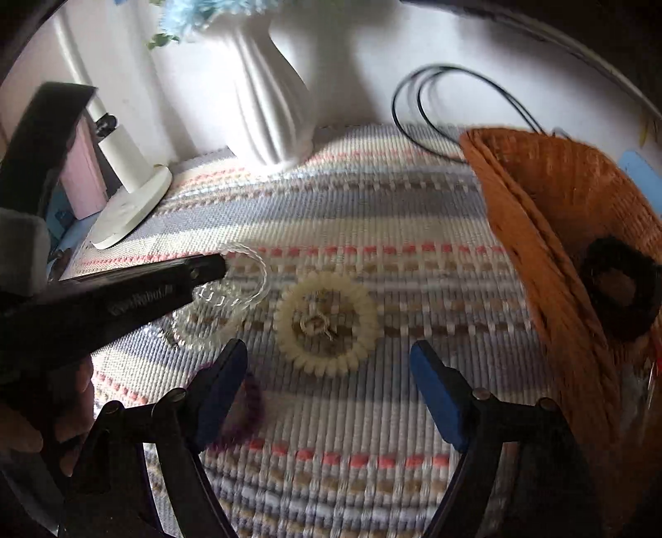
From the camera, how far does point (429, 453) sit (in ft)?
0.298

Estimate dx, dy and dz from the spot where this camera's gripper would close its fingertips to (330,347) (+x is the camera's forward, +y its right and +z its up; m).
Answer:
(0.002, -0.001, -0.002)

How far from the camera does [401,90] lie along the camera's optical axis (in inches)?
9.16

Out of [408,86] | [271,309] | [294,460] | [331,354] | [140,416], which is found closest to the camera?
[140,416]

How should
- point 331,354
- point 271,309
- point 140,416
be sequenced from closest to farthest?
1. point 140,416
2. point 331,354
3. point 271,309

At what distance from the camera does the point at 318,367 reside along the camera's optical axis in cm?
12.4

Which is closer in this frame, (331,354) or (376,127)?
(331,354)

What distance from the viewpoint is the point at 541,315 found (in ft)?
0.325

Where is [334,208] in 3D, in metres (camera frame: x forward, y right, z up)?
(0.193, 0.004, 0.052)

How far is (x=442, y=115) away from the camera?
0.812 feet

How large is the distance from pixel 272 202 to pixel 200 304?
10.5 centimetres

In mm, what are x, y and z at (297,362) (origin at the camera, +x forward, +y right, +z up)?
(125, -17, -45)

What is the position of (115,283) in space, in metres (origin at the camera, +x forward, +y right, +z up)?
(0.055, -0.063, -0.002)

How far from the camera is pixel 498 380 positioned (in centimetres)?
10.2

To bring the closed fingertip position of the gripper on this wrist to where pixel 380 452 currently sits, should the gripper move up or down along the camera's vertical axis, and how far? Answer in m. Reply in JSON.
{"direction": "down", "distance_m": 0.046}

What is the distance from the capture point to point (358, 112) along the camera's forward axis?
26.5 centimetres

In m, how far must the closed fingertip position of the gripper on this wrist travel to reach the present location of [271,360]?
0.035

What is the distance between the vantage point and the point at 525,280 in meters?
0.117

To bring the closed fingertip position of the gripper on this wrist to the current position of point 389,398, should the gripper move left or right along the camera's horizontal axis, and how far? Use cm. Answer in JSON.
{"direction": "right", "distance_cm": 2.7}

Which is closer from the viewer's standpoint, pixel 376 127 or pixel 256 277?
pixel 256 277

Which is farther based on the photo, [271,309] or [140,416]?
[271,309]

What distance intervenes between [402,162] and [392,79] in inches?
4.74

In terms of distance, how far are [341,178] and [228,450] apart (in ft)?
0.717

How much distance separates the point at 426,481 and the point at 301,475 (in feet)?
0.196

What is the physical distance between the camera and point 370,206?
0.620 feet

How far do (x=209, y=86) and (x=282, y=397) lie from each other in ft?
1.179

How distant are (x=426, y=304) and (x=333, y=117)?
25.9cm
